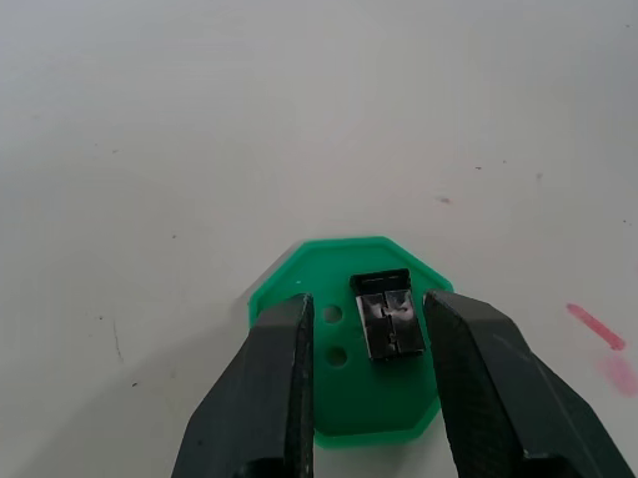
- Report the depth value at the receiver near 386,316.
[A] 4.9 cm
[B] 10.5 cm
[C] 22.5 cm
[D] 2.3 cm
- B
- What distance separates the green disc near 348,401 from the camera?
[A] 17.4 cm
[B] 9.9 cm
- B
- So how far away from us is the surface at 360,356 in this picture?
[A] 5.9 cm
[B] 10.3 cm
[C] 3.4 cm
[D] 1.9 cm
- B
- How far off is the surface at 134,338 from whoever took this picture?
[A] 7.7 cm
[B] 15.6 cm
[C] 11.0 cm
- C
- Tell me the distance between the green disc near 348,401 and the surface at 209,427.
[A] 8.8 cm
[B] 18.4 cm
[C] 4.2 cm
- C
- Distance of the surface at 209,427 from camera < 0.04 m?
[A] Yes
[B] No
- B
